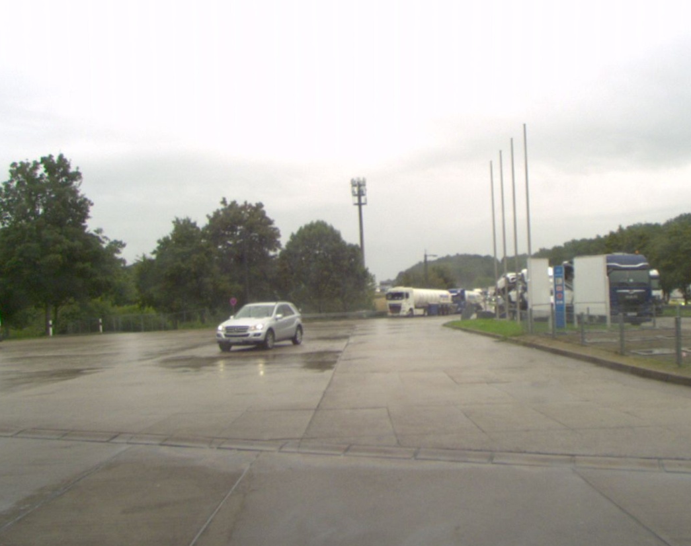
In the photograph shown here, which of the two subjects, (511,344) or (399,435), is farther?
(511,344)

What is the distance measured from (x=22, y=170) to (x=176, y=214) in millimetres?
14970

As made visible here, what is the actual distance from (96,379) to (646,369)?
41.0 ft

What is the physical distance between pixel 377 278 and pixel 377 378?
2299 inches

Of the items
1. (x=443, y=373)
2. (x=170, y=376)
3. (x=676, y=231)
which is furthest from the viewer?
(x=676, y=231)

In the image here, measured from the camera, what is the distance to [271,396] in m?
10.9

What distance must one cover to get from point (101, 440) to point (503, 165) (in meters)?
29.9

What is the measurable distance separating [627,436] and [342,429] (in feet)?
11.6

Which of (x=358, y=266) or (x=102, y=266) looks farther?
(x=358, y=266)

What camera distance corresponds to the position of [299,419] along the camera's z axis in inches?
336

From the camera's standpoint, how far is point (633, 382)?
1125 cm

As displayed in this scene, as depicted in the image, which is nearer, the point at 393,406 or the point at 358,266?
the point at 393,406

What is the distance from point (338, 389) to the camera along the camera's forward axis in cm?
1164

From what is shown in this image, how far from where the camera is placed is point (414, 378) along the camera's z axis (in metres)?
12.9

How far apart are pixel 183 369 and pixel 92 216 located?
35.2m

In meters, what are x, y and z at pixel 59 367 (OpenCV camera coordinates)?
(-8.54, 2.86, 18.51)

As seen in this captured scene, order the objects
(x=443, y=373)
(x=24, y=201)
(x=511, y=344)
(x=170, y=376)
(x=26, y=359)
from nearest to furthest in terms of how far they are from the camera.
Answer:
(x=443, y=373)
(x=170, y=376)
(x=511, y=344)
(x=26, y=359)
(x=24, y=201)

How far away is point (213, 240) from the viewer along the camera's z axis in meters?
58.2

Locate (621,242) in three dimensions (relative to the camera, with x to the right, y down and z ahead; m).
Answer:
(34.94, -3.83, 74.36)

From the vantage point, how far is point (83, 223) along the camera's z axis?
47.0 m

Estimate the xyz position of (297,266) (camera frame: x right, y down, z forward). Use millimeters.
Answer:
(-5069, -689, 66110)

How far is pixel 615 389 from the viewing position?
408 inches

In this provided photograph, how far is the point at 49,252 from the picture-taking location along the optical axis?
42691mm
